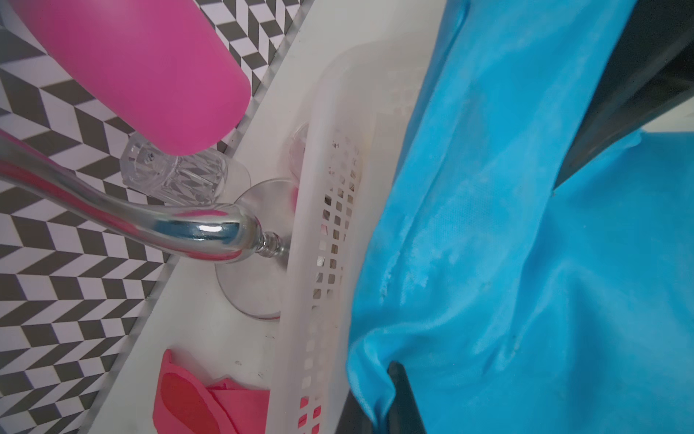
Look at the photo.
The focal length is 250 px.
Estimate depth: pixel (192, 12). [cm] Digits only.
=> 13.4
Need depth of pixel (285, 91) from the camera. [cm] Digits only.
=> 33.9
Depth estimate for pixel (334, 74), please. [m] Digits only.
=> 0.172
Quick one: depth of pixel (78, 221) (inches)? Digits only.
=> 10.2
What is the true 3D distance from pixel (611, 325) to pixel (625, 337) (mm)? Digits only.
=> 7
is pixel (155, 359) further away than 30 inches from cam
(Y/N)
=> N
